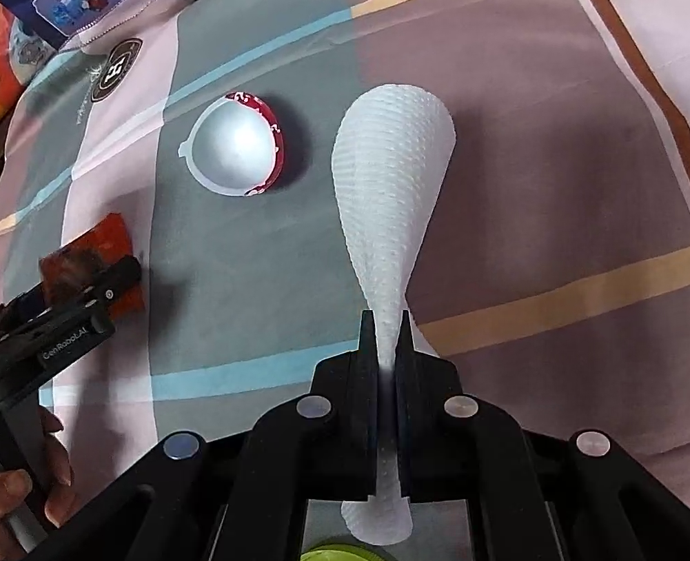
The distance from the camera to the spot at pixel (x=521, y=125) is 17.0 cm.
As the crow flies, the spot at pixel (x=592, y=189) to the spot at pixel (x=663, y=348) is 7.2 cm.
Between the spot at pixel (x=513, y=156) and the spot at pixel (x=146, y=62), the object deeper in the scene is the spot at pixel (x=146, y=62).
